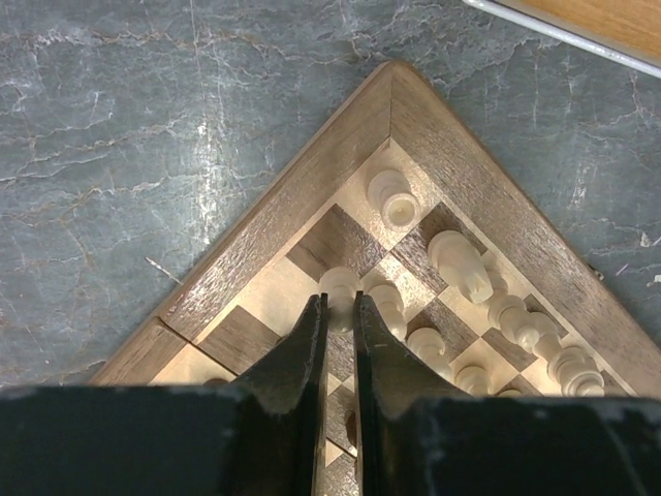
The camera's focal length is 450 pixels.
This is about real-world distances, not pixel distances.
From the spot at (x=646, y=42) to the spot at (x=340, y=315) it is 0.165 m.
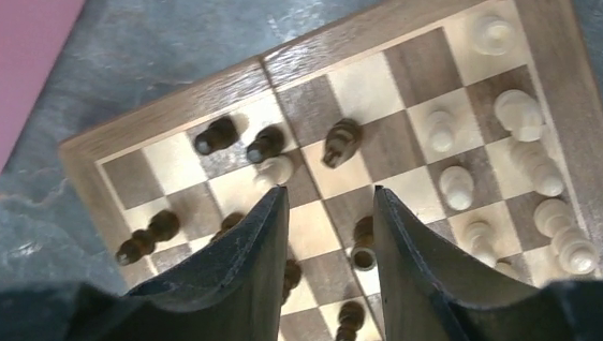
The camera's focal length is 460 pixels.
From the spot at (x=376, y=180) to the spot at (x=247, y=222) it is 0.136 m.
